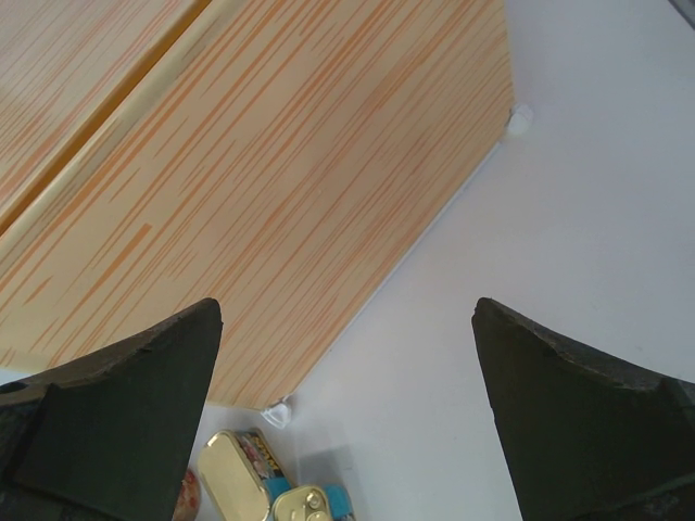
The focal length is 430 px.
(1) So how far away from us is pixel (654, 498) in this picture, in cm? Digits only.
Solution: 6.7
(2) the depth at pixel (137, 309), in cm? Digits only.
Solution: 25.4
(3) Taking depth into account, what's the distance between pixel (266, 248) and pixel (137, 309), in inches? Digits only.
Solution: 3.6
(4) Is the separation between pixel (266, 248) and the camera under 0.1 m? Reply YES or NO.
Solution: NO
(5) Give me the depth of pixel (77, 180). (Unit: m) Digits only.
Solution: 0.195
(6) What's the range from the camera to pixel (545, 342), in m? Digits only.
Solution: 0.101
